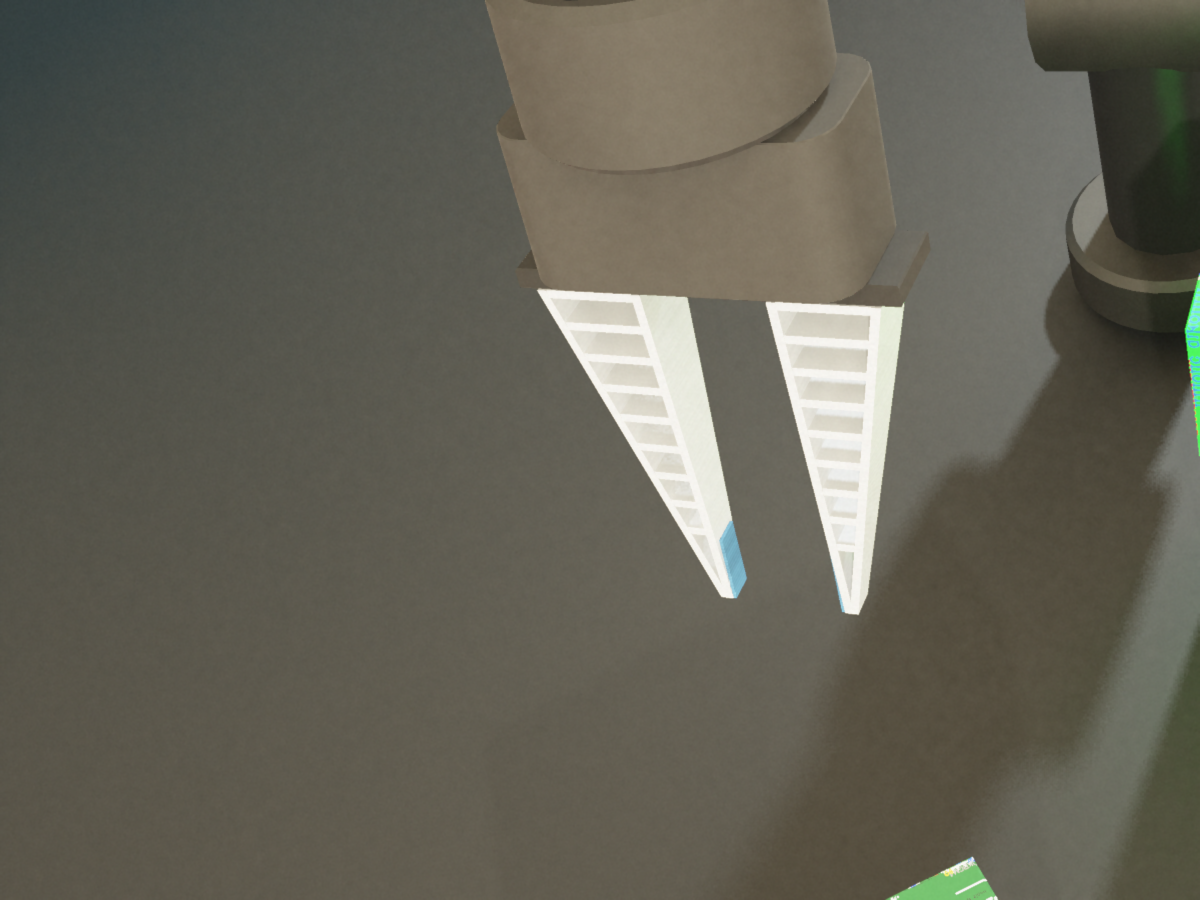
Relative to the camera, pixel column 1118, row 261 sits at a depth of 920 mm.
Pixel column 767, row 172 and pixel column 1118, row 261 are 554 mm apart.
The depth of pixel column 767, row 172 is 410 mm.
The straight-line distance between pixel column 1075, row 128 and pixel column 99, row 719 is 614 mm.
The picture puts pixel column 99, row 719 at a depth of 971 mm.
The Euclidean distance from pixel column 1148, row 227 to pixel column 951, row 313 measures 116 mm.
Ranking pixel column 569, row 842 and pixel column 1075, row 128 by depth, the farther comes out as pixel column 1075, row 128.
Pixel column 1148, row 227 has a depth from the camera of 905 mm.
